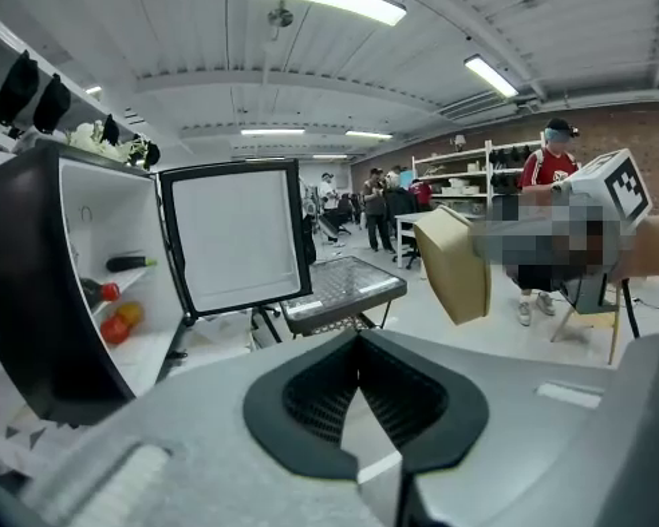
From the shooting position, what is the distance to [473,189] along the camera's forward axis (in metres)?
3.191

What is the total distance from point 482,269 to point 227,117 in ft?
15.190

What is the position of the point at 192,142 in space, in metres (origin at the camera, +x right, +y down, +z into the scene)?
(-3.244, -2.622, 3.742)

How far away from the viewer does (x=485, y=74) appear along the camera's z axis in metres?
1.283

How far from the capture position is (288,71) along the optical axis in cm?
201.8

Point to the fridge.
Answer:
(24, 282)

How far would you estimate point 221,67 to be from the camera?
5.610 feet

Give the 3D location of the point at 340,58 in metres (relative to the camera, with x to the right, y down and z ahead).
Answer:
(0.057, -2.566, 1.777)

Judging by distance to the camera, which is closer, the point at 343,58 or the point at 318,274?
the point at 318,274

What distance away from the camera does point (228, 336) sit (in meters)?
0.567

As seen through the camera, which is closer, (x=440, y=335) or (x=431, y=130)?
(x=440, y=335)

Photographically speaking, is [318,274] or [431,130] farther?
[431,130]

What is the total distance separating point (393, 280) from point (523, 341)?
1.305m

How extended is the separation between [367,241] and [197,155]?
4.522 meters

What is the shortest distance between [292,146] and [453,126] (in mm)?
3805

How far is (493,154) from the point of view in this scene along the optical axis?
2.521 m

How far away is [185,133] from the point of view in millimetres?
3253

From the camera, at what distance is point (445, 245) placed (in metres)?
0.191
